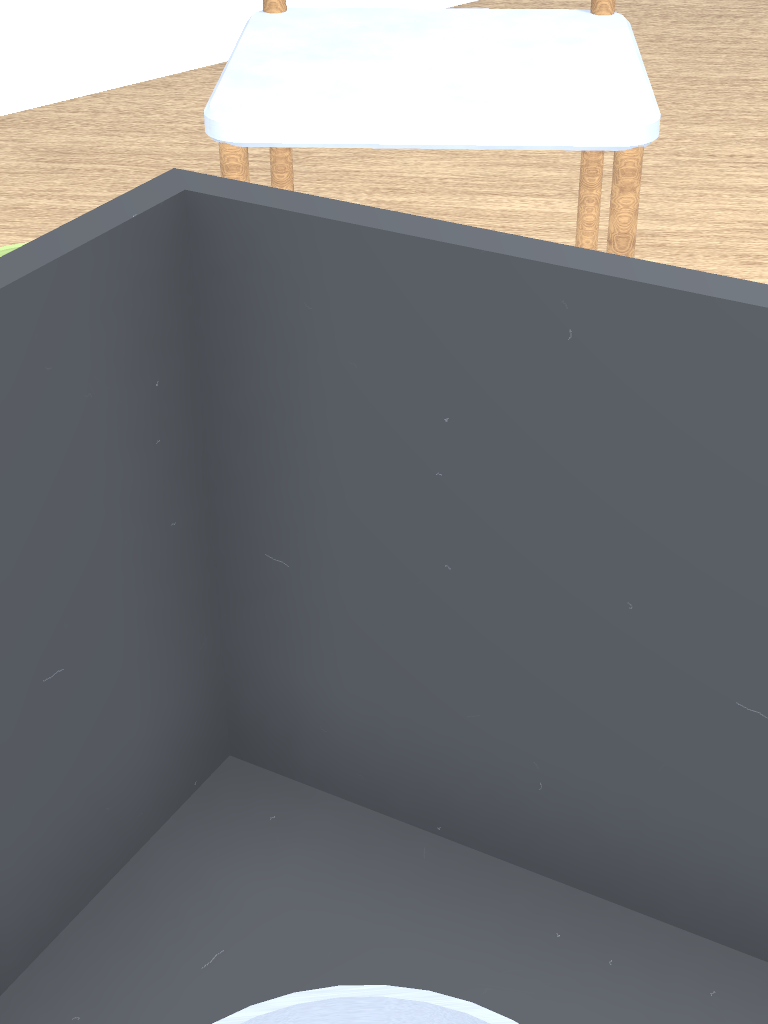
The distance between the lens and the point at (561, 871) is 38.5 centimeters.
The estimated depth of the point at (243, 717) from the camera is 41.9 centimeters.
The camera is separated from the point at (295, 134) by 143.6 centimeters.
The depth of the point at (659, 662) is 33.8 centimeters.
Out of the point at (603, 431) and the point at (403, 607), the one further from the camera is the point at (403, 607).
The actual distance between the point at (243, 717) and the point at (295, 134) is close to 110.0 centimeters.
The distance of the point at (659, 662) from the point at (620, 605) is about 1.6 centimeters.
